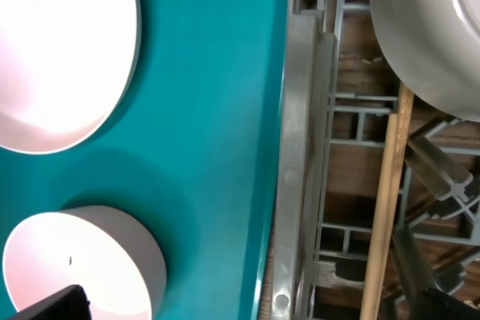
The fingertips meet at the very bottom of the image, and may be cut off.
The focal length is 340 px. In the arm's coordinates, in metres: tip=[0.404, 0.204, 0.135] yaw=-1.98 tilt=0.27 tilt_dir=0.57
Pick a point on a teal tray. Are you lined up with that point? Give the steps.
Teal tray: at (175, 164)
Spot straight below the gripper: (273, 244)
Error right in the image ≈ -0.087 m
Error up in the image ≈ 0.003 m
Image right, in the arm's axes = (cos(yaw), sin(yaw)) = (cos(-1.98), sin(-1.98)) = (-0.398, -0.917)
Image up, in the arm's axes = (-sin(yaw), cos(yaw)) = (0.917, -0.398)
Move = error right · image right + error up · image up = -0.087 · (-0.398, -0.917) + 0.003 · (0.917, -0.398) = (0.037, 0.079) m
New position = tip + move = (0.404, 0.204) + (0.037, 0.079) = (0.441, 0.283) m
Distance to move = √(0.037² + 0.079²) = 0.087 m
Lined up (within 0.02 m)? 0.087 ≥ 0.02, so no
